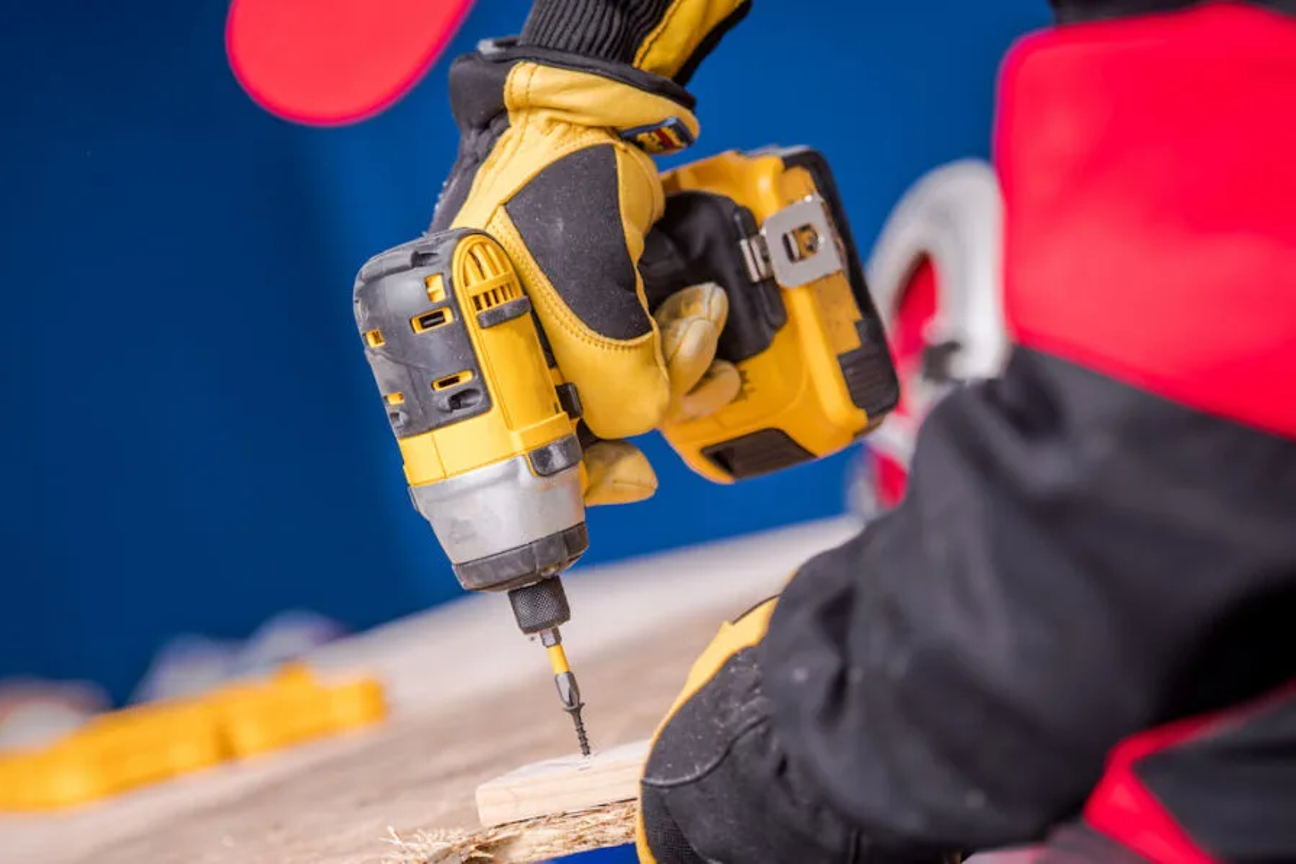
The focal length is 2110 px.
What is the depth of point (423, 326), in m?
0.932
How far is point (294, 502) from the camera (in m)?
2.070
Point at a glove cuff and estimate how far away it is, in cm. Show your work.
Position in the image: (571, 94)
Edge pixels: (452, 73), (695, 117)
Size in the image = √((695 − 452)² + (117 − 73)²) = 247 px
Physical size ≈ 11.9 cm
Distance from the camera = focal length × physical size / size in the image = 2110 × 11.9 / 247 = 101.7 cm
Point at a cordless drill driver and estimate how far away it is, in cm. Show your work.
Position in the image: (529, 411)
Edge pixels: (409, 465), (857, 264)
Size in the image = √((857 − 409)² + (465 − 264)²) = 491 px
Physical size ≈ 22.4 cm
Distance from the camera = focal length × physical size / size in the image = 2110 × 22.4 / 491 = 96.3 cm
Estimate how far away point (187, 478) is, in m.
1.993
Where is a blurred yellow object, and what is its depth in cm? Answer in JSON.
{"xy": [158, 744], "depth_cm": 159.2}
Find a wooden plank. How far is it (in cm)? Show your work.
Position in the image: (562, 786)
Edge pixels: (478, 808), (645, 759)
Size in the image = √((645 − 478)² + (808 − 759)²) = 174 px
Physical size ≈ 7.5 cm
Distance from the camera = focal length × physical size / size in the image = 2110 × 7.5 / 174 = 90.9 cm
